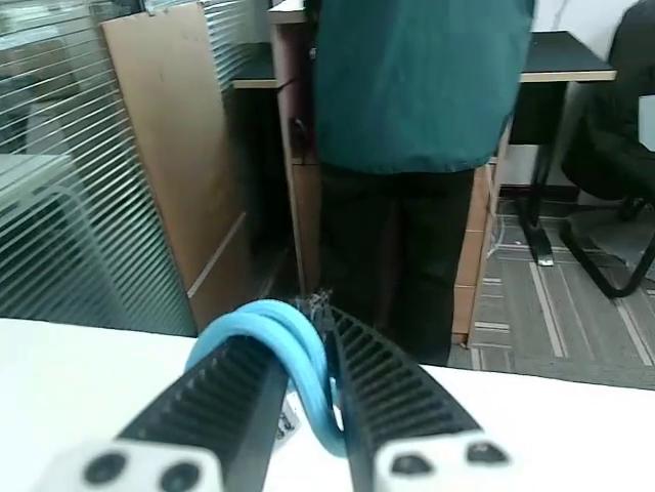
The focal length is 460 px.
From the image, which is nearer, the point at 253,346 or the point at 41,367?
the point at 253,346

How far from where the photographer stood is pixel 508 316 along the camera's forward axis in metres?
1.60

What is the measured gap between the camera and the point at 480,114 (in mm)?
806

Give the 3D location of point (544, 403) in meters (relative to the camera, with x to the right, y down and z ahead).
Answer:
(0.186, 0.141, 0.415)

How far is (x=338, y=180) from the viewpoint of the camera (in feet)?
3.07

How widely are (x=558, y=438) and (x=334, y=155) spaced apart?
2.104ft

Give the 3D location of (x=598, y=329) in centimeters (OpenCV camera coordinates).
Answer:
(86.3, 27.5, 152.9)

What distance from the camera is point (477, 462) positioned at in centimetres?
7.5

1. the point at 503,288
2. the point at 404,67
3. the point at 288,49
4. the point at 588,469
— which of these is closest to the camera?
the point at 588,469

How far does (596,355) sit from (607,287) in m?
0.33

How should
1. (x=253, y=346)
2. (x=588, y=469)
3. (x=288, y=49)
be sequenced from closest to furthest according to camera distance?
(x=253, y=346)
(x=588, y=469)
(x=288, y=49)

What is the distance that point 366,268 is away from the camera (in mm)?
1057

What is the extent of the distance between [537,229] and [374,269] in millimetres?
1222

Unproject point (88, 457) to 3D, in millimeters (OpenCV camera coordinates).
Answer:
(-40, 34, 74)

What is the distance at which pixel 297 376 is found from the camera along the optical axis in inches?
4.51

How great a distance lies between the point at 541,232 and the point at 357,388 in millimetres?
2065

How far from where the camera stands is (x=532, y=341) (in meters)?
1.50

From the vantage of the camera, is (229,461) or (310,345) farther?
(310,345)

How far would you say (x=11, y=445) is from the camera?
0.41m

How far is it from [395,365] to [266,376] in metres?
0.03

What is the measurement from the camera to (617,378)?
4.476 ft

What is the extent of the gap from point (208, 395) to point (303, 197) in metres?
1.25

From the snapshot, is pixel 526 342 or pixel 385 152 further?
pixel 526 342
